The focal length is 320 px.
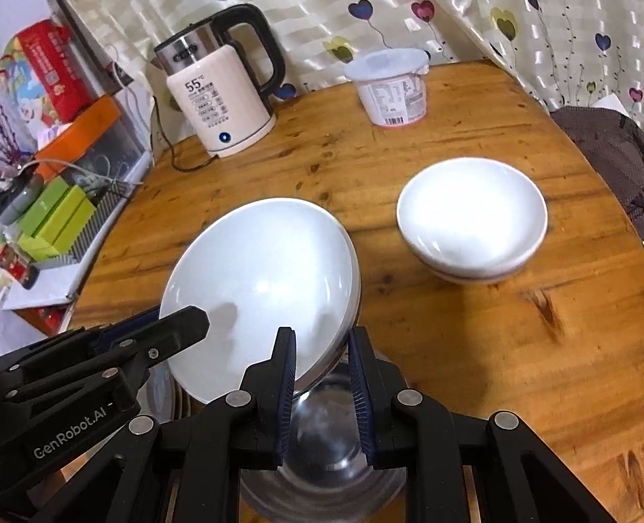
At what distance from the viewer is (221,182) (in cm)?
46.6

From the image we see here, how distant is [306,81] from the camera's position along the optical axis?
0.568 metres

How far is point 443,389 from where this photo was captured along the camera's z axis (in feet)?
0.639

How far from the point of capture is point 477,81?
1.394 feet

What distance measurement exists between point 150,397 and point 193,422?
8.75 inches

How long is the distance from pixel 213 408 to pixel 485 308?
21.0cm

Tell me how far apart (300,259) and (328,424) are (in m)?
0.120

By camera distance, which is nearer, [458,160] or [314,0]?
[458,160]

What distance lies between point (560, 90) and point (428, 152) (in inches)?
19.59

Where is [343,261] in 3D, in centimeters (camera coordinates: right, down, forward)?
(1.0, 0.0, 14.7)

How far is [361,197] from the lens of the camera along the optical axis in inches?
13.27

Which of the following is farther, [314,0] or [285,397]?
[314,0]

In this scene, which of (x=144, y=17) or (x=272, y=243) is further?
(x=144, y=17)

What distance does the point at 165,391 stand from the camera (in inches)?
9.04

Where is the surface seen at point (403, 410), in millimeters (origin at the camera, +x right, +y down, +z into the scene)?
(21, 38, 73)

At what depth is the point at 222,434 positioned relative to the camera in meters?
0.065

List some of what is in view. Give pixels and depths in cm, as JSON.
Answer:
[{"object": "steel bowl", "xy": [323, 467], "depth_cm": 18.6}, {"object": "stacked white bowls", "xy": [472, 219], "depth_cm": 24.0}]

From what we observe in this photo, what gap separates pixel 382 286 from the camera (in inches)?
10.34
